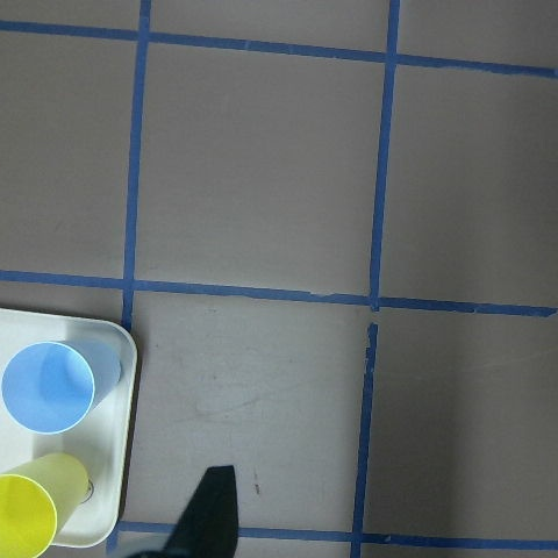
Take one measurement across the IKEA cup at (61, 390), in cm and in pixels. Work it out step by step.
True span ≈ 7.5 cm
Edge pixels: (61, 342), (61, 431)
Span in pixels = 431 - 342 = 89 px
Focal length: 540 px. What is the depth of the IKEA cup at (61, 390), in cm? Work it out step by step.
Depth = focal length · true span / span in pixels = 540 · 7.5 / 89 = 45.5 cm
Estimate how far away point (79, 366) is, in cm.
49.4
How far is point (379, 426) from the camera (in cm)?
53.8
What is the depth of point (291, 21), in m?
0.52
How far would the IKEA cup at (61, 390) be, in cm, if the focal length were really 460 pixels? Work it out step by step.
Depth = focal length · true span / span in pixels = 460 · 7.5 / 89 = 38.8 cm
